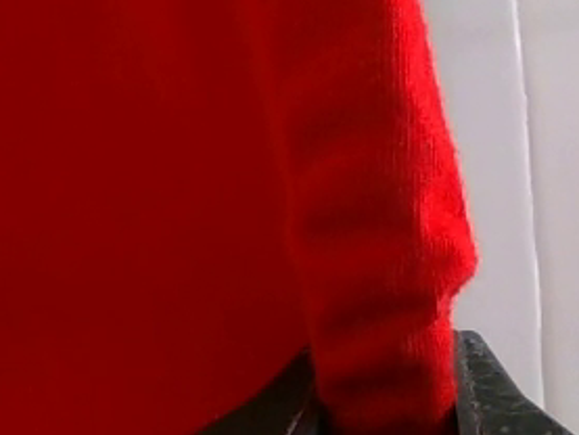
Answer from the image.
The distance between the lens and pixel 13,19 is 16.1 cm.
Pixel 312,277 and pixel 174,21 sit about 6.9 cm from each other.
The segment joining pixel 400,429 and pixel 554,166 has a length of 69.5 cm.
Of pixel 312,277 and pixel 168,272, the one in front from the camera's view is pixel 312,277.
Pixel 176,162 lies at roughly 15.4 cm from the camera.
Relative to the camera, pixel 400,429 sits at a depth of 9.6 cm.
